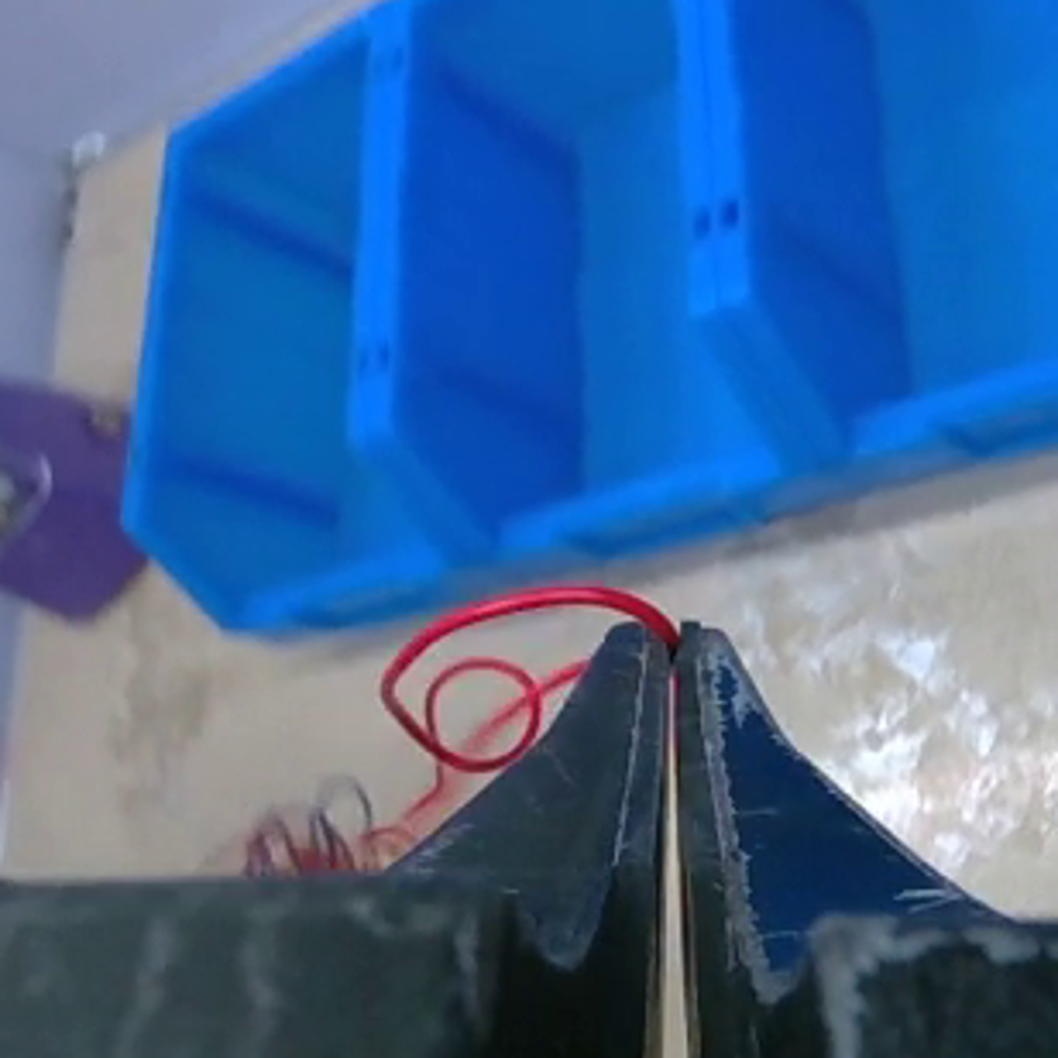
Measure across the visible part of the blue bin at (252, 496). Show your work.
Real span ≈ 24.3 cm
Edges: (217, 106), (299, 625)
Apparent span = √((299 - 217)² + (625 - 106)²) = 525 px
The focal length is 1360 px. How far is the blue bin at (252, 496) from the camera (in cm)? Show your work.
Distance = focal length · real span / apparent span = 1360 · 24.3 / 525 = 62.9 cm
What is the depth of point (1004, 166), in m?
0.49
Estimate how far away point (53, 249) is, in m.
0.97
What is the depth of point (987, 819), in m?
0.43
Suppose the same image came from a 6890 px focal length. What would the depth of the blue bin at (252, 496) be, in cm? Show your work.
Distance = focal length · real span / apparent span = 6890 · 24.3 / 525 = 318.9 cm
